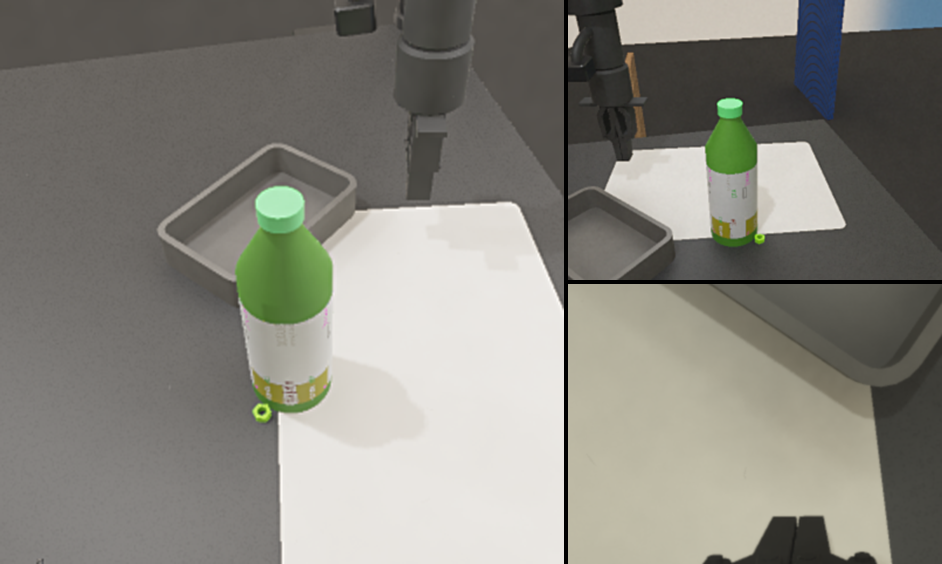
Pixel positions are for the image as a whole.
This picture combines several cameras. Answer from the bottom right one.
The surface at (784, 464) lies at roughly 22.0 centimeters from the camera.
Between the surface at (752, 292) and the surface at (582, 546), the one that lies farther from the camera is the surface at (582, 546).
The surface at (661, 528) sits 23.4 centimeters from the camera.
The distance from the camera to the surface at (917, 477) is 21.1 centimeters.
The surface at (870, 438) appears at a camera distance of 21.2 centimeters.
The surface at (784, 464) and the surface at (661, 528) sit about 7.2 centimeters from each other.
